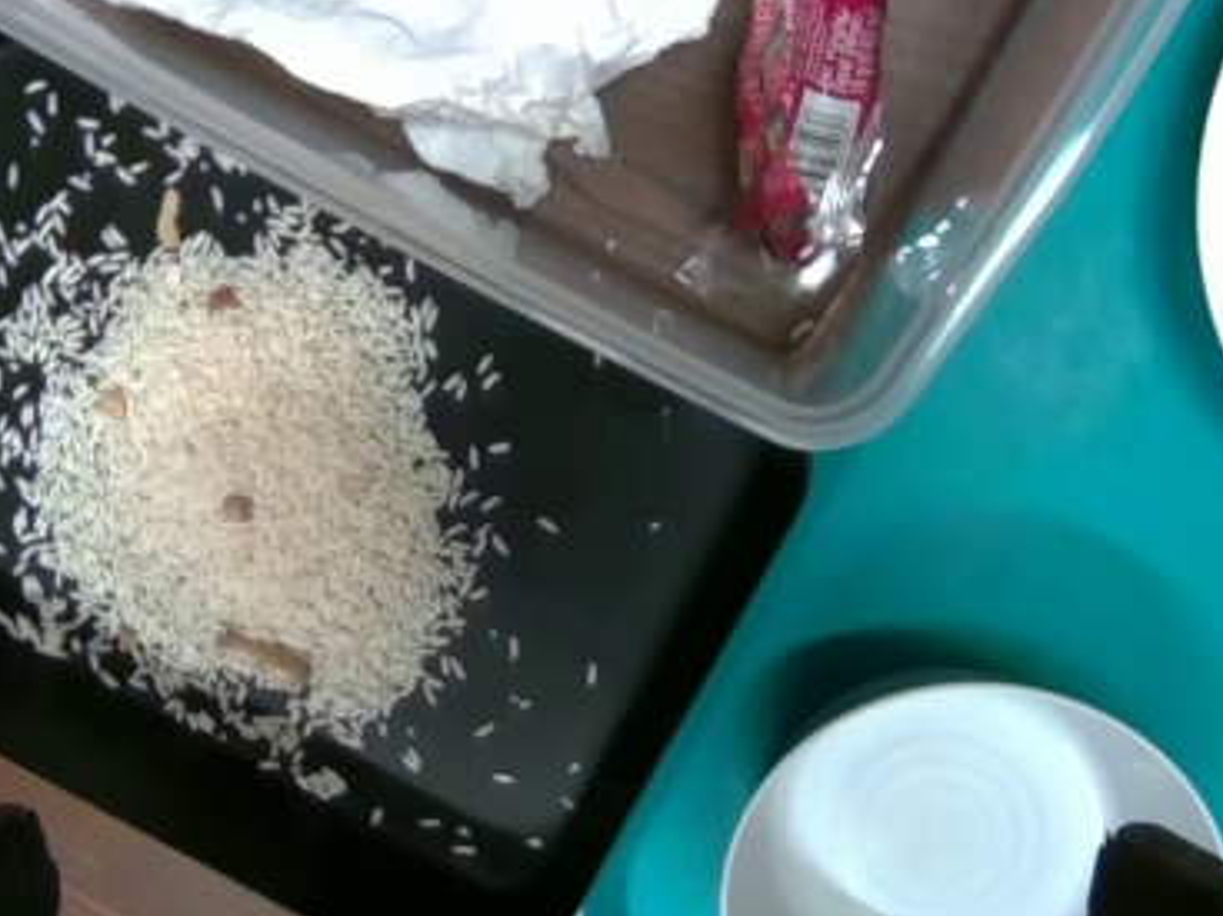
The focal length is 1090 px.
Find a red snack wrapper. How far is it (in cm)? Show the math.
Location: (814, 51)
Edge pixels: (740, 63), (879, 76)
Apparent span = sqrt((879 - 740)^2 + (76 - 63)^2) = 140 px
Real span ≈ 3.3 cm
Distance = focal length * real span / apparent span = 1090 * 3.3 / 140 = 25.7 cm
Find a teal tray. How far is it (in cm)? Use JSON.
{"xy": [1074, 537], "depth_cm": 29.2}
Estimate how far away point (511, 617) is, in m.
0.315
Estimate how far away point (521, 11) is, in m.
0.248
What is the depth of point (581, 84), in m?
0.264
